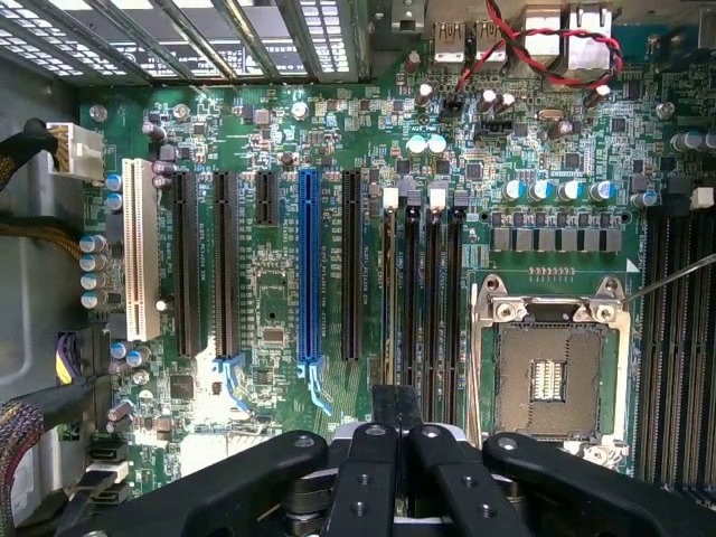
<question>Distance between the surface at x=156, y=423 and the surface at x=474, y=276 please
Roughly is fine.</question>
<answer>Around 176 mm</answer>
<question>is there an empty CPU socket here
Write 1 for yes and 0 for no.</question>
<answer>1</answer>
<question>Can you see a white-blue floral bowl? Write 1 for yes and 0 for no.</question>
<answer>0</answer>
